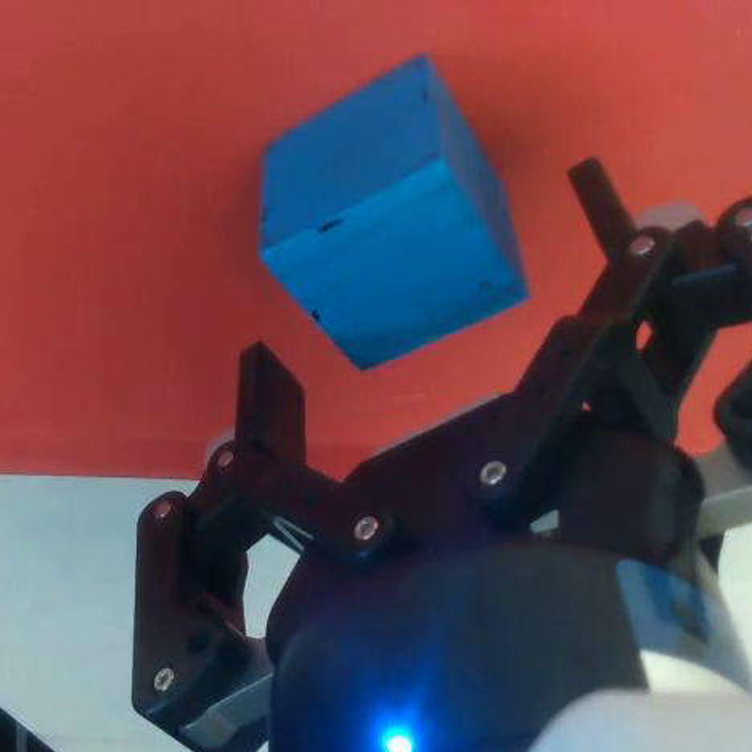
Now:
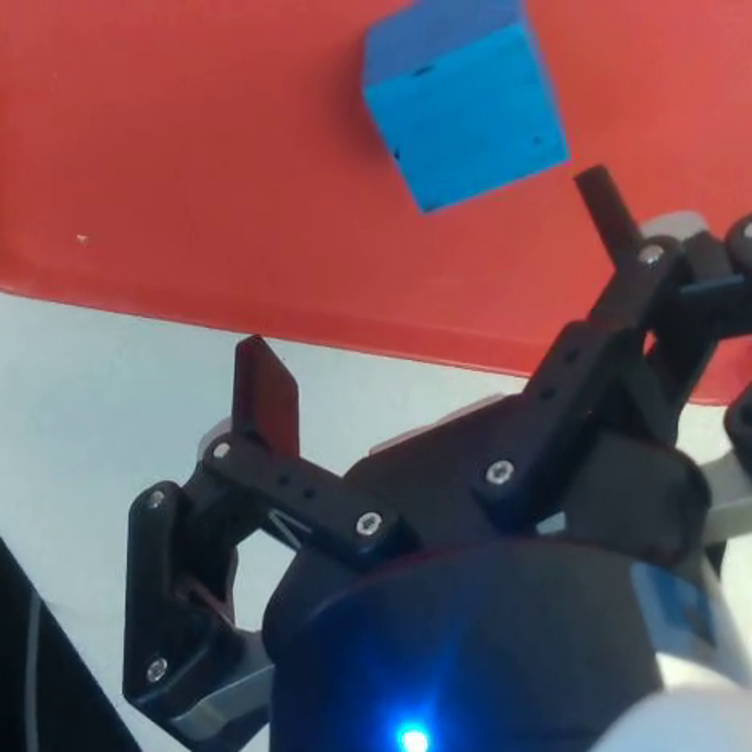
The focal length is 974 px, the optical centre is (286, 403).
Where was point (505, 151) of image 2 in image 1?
[447, 299]
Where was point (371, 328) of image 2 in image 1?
[330, 452]
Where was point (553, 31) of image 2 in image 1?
[492, 124]
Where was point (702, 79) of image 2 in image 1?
[685, 155]
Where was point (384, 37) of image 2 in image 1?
[283, 166]
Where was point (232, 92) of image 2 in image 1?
[116, 233]
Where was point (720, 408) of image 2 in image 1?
hidden
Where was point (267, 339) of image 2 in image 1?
hidden
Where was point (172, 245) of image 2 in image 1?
[83, 394]
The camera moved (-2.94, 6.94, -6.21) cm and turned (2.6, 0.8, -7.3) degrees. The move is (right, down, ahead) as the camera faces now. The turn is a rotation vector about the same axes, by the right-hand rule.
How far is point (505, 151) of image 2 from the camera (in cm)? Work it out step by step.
Match in image 1: (447, 299)
Lens distortion: small
Without the rotation = (447, 299) rotated by (-2.6, -0.8, 7.3) degrees = (442, 364)
Disparity in y = 364 − 151 = 213 px
Pixels from centre = 364 − 403 = -39 px
Depth = (focal length × move down − pixels from centre × move ahead) / disparity = (974 × 6.94 − (-39) × (-6.21)) / 213 = (6759.56 − 242.19) / 213 = 6517.37 / 213 = 30.6 cm
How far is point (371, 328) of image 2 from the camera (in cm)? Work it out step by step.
Match in image 1: (330, 452)
Lens distortion: small
Without the rotation = (330, 452) rotated by (-2.6, -0.8, 7.3) degrees = (307, 501)
Disparity in y = 501 − 328 = 173 px
Pixels from centre = 501 − 403 = 98 px
Depth = (focal length × move down − pixels from centre × move ahead) / disparity = (974 × 6.94 − 98 × (-6.21)) / 173 = (6759.56 − (-608.58)) / 173 = 7368.14 / 173 = 42.6 cm
